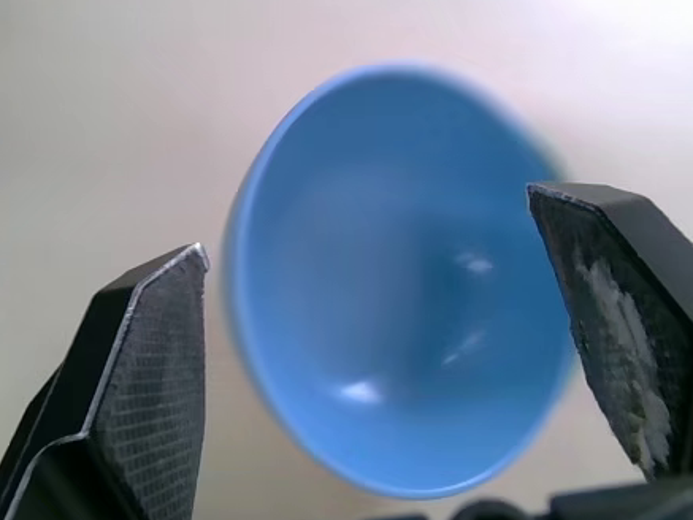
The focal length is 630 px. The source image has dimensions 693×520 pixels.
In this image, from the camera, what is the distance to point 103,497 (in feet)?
0.209

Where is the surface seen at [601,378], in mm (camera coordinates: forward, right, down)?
(87, 34, 16)

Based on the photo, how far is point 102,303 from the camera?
0.255 feet

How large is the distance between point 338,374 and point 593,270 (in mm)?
129

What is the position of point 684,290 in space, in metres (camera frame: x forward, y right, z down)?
(0.067, 0.035, 0.003)

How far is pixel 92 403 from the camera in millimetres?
63

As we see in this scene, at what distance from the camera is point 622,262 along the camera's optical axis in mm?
75

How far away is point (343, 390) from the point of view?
0.659ft

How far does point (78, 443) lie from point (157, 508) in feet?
0.050

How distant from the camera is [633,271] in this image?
0.238ft

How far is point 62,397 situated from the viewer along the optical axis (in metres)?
0.065

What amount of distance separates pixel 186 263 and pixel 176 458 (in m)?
0.030

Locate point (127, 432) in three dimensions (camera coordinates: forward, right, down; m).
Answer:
(0.067, -0.024, 0.019)

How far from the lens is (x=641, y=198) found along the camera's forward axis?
8.5cm

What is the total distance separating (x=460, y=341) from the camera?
0.214 meters
